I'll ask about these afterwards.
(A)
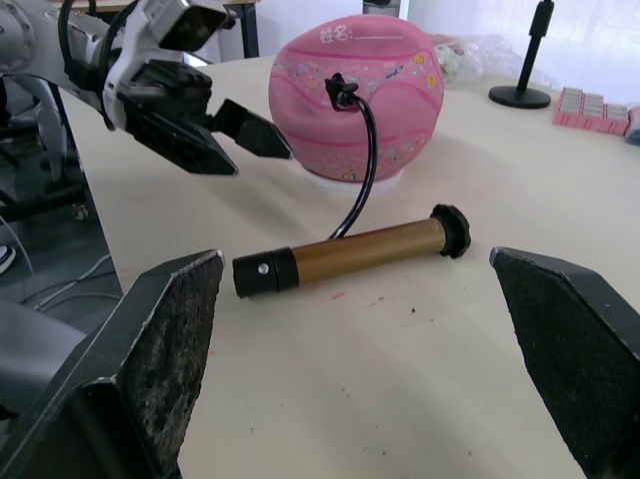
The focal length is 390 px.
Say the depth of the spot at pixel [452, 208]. 0.308 meters
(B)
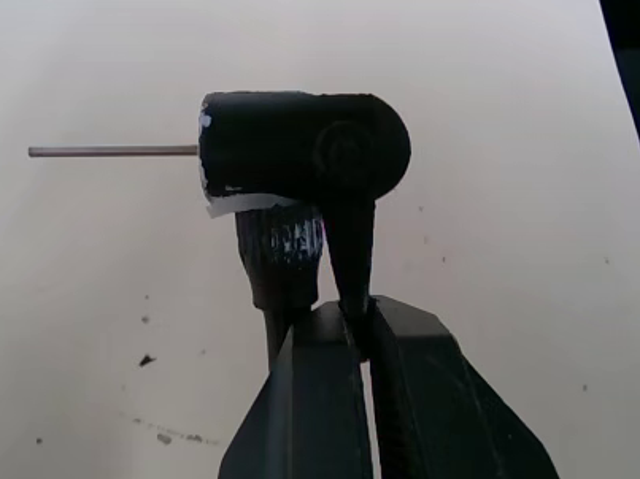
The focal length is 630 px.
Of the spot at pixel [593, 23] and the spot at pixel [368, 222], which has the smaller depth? the spot at pixel [368, 222]
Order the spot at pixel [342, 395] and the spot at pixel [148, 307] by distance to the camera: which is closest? the spot at pixel [342, 395]
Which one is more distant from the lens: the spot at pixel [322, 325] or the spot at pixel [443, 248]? the spot at pixel [443, 248]
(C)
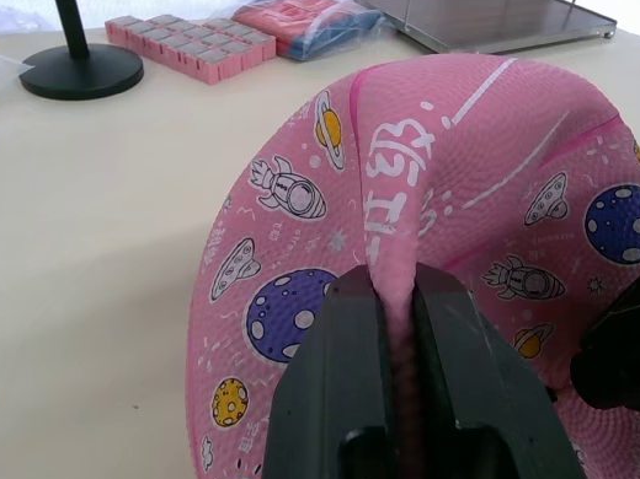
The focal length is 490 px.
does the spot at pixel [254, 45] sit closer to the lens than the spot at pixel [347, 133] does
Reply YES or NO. NO
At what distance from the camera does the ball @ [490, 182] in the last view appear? 0.118 meters
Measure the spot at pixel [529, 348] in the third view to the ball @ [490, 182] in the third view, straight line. 0.061 meters
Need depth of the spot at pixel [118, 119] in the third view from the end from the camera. 0.264 meters
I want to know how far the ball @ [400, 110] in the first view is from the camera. 0.325 meters
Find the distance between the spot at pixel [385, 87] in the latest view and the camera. 0.103 meters
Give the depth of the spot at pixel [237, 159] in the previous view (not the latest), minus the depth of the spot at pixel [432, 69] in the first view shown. -0.252 meters
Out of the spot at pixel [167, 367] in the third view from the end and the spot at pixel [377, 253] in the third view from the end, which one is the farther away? the spot at pixel [377, 253] in the third view from the end
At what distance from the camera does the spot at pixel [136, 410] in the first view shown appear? 0.059 meters
